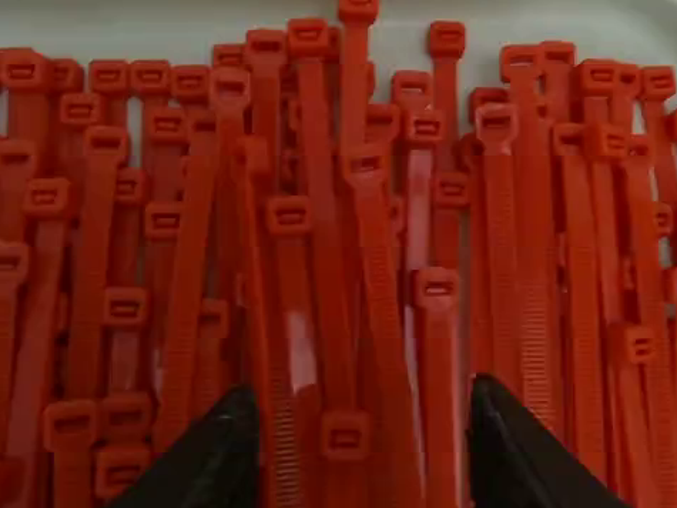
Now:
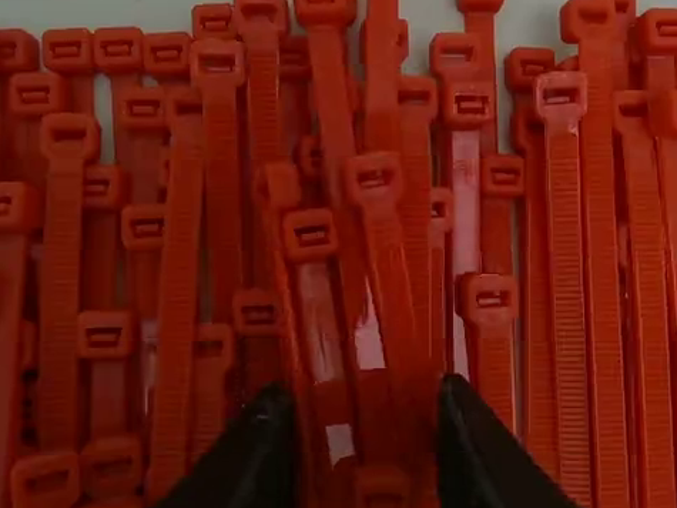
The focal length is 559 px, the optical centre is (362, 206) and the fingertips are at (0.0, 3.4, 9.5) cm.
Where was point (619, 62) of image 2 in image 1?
[561, 101]
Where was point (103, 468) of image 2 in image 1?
[118, 416]
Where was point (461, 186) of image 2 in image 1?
[415, 194]
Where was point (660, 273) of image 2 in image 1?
[591, 273]
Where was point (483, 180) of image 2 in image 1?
[434, 191]
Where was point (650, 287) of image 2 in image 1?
[583, 284]
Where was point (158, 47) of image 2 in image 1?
[183, 77]
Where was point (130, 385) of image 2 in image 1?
[143, 350]
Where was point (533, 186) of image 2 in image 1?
[476, 197]
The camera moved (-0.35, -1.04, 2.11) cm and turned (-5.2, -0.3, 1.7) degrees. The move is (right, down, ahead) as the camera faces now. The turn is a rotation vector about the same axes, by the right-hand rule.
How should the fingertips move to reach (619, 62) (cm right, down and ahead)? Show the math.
In image 1: (561, 101)
Lens distortion: small
Corrected for the turn = (561, 101) rotated by (5.2, 0.3, -1.7) degrees = (565, 41)
Parallax in x = 565 − 619 = -54 px
Pixels from centre = 565 − 362 = 203 px
Depth = (focal length × move right − pixels from centre × move ahead) ÷ parallax = (559 × (-0.35) − 203 × 2.11) ÷ (-54) = (-195.65 − 428.33) ÷ (-54) = -623.98 ÷ (-54) = 11.6 cm
Right of the camera = (x − centre x) × depth ÷ focal length = (619 − 362) × 11.6 ÷ 559 = 5.3 cm
Down from the camera = (y − centre y) × depth ÷ focal length = (62 − 206) × 11.6 ÷ 559 = -3.0 cm
From the fingertips = (right, down, depth) − fingertips = (5.3, -3.0, 11.6) − (0.0, 3.4, 9.5) = (5.3, -6.4, 2.1) cm
Between the fingers? no
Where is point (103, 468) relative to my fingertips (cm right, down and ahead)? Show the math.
In image 1: (118, 416)
Lens distortion: small
Corrected for the turn = (118, 416) rotated by (5.2, 0.3, -1.7) degrees = (134, 366)
Parallax in y = 366 − 468 = -102 px
Pixels from centre = 366 − 206 = 160 px
Depth = (focal length × move down − pixels from centre × move ahead) ÷ parallax = (559 × (-1.04) − 160 × 2.11) ÷ (-102) = (-581.36 − 337.6) ÷ (-102) = -918.96 ÷ (-102) = 9.0 cm
Right of the camera = (x − centre x) × depth ÷ focal length = (103 − 362) × 9.0 ÷ 559 = -4.2 cm
Down from the camera = (y − centre y) × depth ÷ focal length = (468 − 206) × 9.0 ÷ 559 = 4.2 cm
From the fingertips = (right, down, depth) − fingertips = (-4.2, 4.2, 9.0) − (0.0, 3.4, 9.5) = (-4.2, 0.8, -0.5) cm
Between the fingers? maybe
